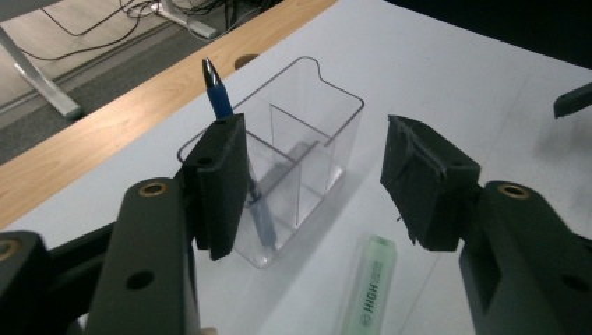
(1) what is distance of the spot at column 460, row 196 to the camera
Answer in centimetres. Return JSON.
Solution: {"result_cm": 8.5}
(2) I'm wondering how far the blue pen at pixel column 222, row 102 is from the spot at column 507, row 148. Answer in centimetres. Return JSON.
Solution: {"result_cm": 29.9}
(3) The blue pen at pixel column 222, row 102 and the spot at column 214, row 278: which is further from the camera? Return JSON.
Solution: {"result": "spot at column 214, row 278"}
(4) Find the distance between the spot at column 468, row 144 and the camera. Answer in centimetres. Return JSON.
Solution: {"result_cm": 31.8}
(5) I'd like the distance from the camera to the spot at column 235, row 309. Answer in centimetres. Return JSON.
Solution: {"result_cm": 22.0}
